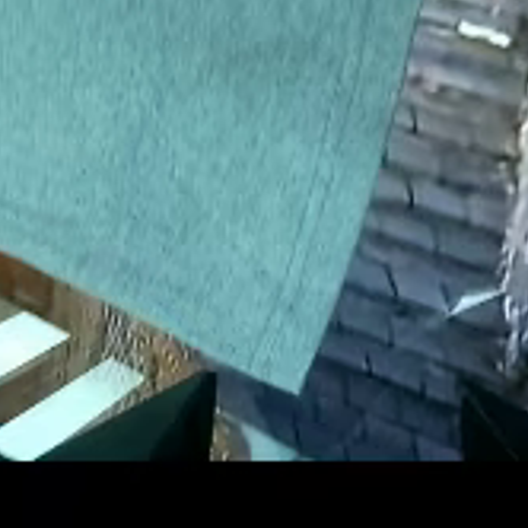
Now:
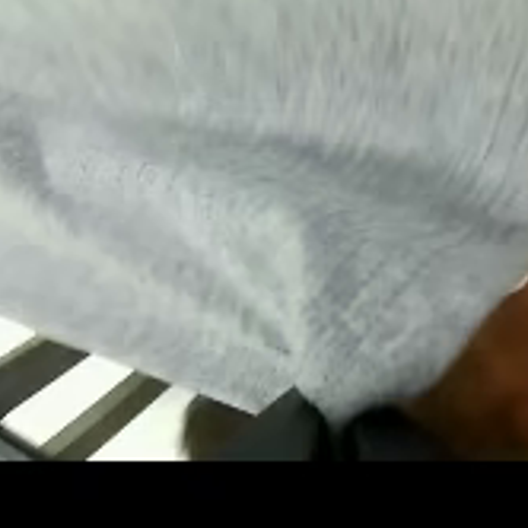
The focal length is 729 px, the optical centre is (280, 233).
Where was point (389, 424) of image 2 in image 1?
on the gripper
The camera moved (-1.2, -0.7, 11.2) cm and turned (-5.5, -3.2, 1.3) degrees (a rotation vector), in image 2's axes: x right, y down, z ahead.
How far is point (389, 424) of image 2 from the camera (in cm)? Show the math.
In image 1: it moves with the camera, so can't triangulate
Estimated depth: about 12.9 cm
